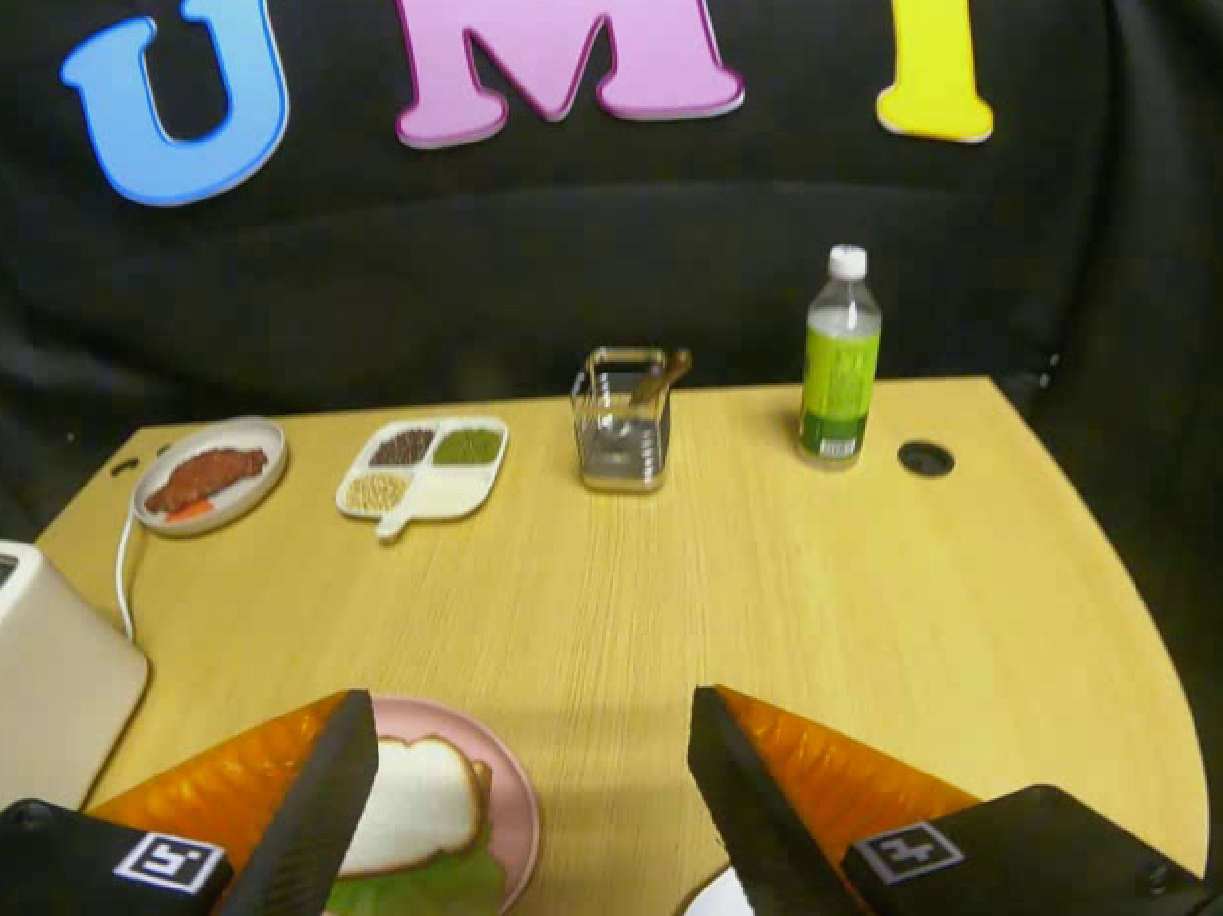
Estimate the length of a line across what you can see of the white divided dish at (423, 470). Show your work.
Real size ≈ 17.6 cm
Edge pixels: (336, 498), (507, 445)
Size in pixels = √((507 − 336)² + (498 − 445)²) = 179 px
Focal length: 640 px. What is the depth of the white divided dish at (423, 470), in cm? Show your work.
Depth = focal length × real size / size in pixels = 640 × 17.6 / 179 = 62.9 cm
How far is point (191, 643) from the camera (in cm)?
46.6
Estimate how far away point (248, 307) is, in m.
0.733
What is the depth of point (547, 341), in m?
0.731
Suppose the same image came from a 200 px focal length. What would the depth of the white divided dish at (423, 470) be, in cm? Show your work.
Depth = focal length × real size / size in pixels = 200 × 17.6 / 179 = 19.7 cm
